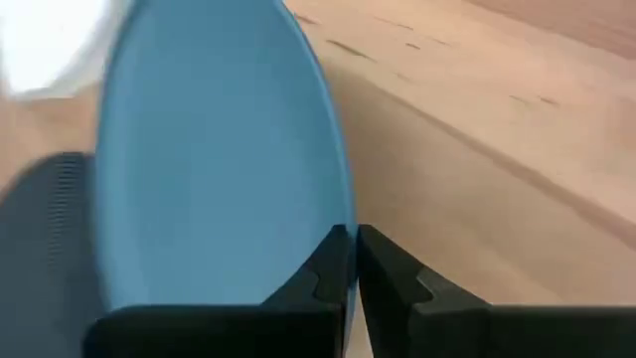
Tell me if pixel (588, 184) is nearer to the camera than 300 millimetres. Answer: Yes.
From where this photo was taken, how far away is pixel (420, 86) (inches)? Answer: 7 inches.
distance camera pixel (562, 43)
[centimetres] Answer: 15 centimetres.
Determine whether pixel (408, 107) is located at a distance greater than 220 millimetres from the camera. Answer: No.
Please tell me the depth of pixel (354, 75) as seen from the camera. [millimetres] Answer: 193 millimetres.
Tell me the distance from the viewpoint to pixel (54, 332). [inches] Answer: 13 inches.
